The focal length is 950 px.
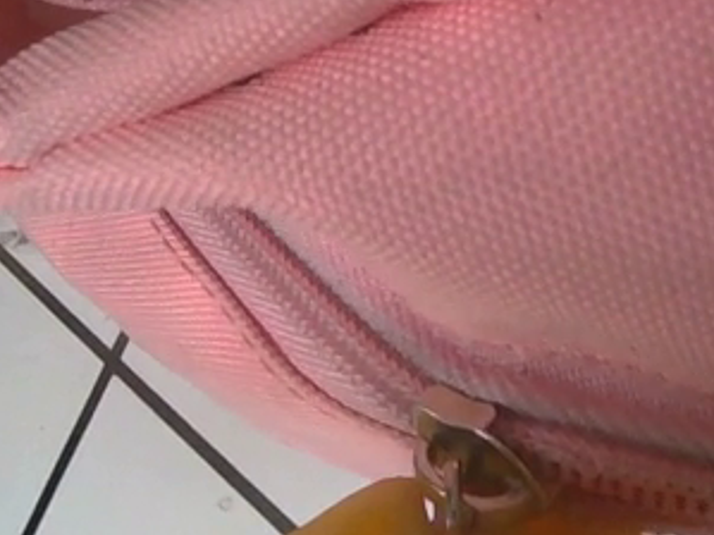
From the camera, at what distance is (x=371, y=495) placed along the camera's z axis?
88 millimetres

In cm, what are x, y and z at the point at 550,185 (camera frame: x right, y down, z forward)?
(1.4, -0.6, 6.9)

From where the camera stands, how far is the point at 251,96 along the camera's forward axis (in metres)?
0.073

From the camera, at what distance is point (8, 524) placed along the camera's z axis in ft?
0.846

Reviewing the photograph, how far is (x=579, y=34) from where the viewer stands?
0.065 m

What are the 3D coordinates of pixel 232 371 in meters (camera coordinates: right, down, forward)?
(-0.012, 0.010, 0.094)

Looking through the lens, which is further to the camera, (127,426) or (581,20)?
(127,426)

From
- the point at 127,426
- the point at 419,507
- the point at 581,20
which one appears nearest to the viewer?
the point at 581,20

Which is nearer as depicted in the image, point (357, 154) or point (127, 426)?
point (357, 154)

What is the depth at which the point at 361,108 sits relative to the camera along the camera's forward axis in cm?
7.0

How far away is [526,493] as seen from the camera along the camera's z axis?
78 millimetres

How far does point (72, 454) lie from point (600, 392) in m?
0.196

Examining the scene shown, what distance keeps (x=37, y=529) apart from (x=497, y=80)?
0.220m

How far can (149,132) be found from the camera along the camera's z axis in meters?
0.077

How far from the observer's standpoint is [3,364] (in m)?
0.263

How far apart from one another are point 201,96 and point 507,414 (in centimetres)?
3.6

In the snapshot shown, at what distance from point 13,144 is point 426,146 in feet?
0.116

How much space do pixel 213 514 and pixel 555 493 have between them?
0.502ft

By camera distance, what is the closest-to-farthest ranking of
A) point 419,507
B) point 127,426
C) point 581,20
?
point 581,20 → point 419,507 → point 127,426

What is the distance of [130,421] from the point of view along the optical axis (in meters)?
0.236

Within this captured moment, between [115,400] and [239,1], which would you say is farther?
[115,400]

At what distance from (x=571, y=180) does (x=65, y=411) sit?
20.5 centimetres

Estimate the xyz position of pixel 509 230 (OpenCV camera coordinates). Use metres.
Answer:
(0.012, -0.003, 0.071)
